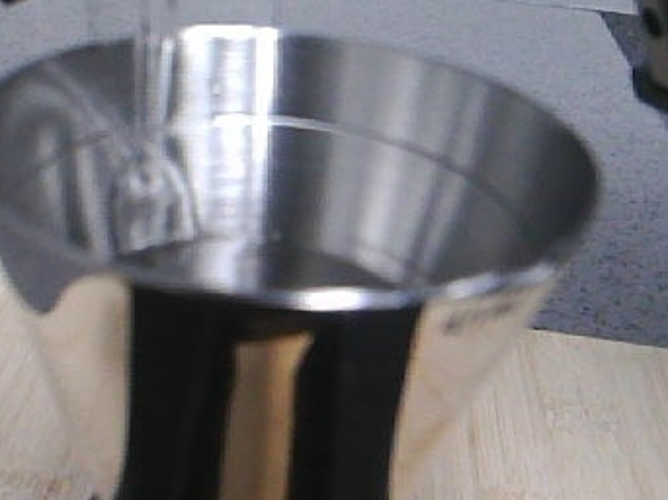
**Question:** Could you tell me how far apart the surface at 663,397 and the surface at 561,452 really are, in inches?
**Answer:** That's roughly 1.8 in.

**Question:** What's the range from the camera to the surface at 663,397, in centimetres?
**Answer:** 29.5 cm, roughly.

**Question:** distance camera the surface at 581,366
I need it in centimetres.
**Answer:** I'd say 30.3 cm.

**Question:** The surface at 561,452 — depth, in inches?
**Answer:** Roughly 10.5 in.

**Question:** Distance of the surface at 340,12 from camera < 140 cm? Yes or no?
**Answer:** Yes.

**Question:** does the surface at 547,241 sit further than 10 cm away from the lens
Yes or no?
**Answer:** No.

